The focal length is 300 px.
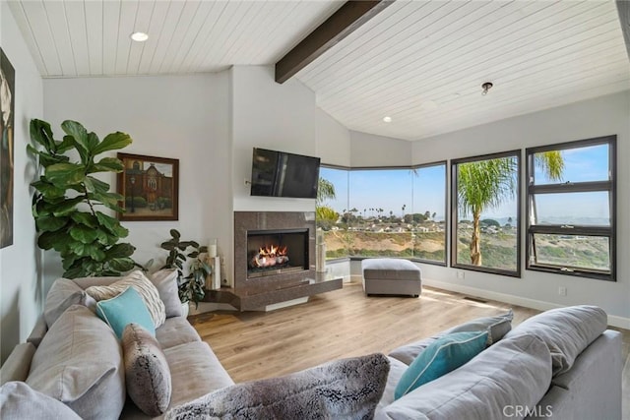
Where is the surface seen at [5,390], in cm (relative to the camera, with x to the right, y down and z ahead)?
(-79, 46, 76)

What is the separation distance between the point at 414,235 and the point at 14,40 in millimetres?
5778

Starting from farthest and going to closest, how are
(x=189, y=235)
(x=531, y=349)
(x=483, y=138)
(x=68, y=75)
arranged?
(x=483, y=138) > (x=189, y=235) > (x=68, y=75) > (x=531, y=349)

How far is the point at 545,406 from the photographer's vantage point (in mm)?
958

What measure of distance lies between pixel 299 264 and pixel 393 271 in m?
1.48

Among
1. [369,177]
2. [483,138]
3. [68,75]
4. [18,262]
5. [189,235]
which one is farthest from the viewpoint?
[369,177]

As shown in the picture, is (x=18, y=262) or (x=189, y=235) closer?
(x=18, y=262)

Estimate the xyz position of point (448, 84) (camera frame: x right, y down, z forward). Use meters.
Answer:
(1.75, -1.65, 3.89)

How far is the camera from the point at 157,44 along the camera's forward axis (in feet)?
9.33

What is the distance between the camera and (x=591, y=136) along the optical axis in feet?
12.4

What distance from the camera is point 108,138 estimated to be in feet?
8.55

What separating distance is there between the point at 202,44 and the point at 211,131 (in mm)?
1090

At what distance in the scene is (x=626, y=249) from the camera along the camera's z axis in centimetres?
351

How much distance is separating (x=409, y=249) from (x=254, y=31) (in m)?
4.60

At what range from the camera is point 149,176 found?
11.5ft

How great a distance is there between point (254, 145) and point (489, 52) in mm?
2937

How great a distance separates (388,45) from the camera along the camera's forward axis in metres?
3.37

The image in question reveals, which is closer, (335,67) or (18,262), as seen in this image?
(18,262)

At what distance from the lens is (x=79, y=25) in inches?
88.9

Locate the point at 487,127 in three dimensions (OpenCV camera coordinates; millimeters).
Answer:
(2781, -1331, 4777)

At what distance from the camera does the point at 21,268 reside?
216 centimetres

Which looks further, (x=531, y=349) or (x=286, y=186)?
(x=286, y=186)

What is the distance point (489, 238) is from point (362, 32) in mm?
3699
